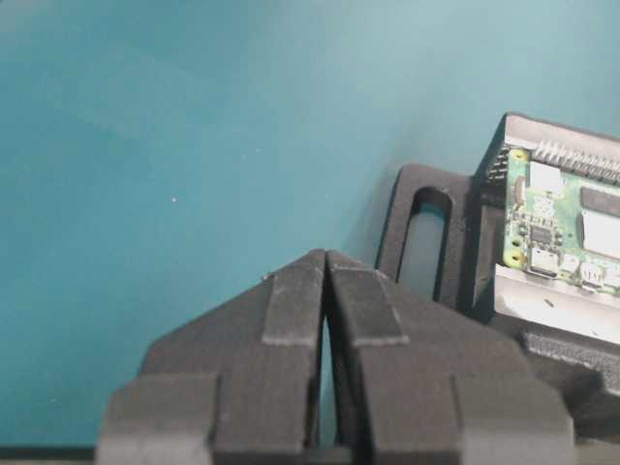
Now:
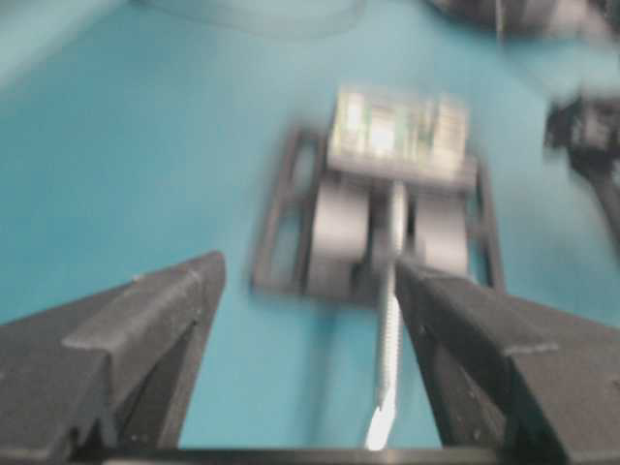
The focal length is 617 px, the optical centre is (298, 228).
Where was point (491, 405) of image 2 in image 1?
on the gripper
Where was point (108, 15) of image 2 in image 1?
out of view
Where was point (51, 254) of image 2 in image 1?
out of view
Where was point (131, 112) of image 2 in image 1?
[122, 170]
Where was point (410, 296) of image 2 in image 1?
on the gripper
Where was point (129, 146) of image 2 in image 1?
[106, 244]
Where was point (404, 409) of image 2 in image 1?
out of view
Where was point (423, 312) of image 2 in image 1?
on the gripper
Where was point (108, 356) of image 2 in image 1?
on the gripper
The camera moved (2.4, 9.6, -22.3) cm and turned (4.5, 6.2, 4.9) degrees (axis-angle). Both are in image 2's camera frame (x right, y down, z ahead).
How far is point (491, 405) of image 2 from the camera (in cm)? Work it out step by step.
Match in image 1: it moves with the camera, so can't triangulate
Depth ≈ 12.4 cm
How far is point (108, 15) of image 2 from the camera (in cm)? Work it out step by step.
Match in image 1: out of view, so can't triangulate
Depth ≈ 57.9 cm
